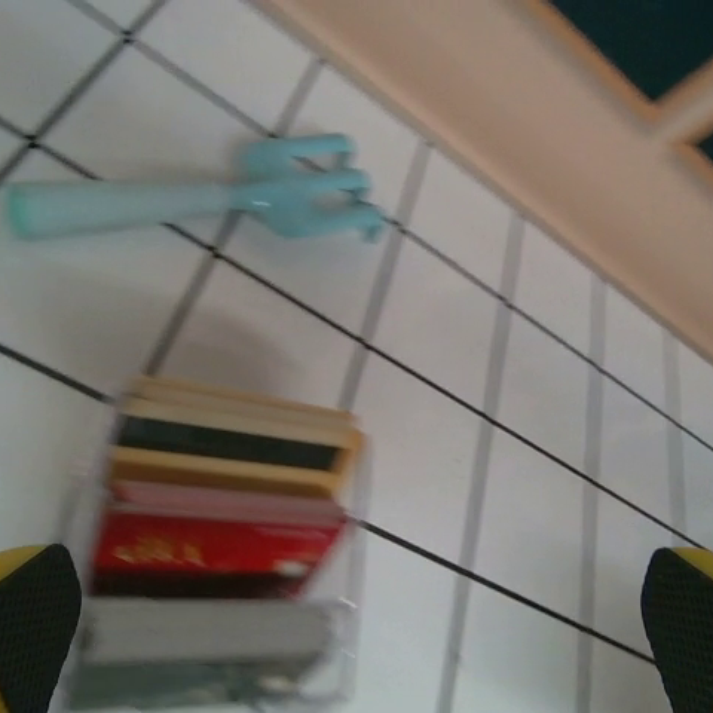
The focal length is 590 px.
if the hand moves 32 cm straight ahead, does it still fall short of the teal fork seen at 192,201 no
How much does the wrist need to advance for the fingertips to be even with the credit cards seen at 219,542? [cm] 8.5 cm
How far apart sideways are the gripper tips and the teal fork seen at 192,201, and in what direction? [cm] 8.4 cm left
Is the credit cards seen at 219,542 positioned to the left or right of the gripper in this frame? left
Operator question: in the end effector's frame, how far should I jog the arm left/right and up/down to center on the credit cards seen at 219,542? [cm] 4.8 cm left / 7.5 cm down
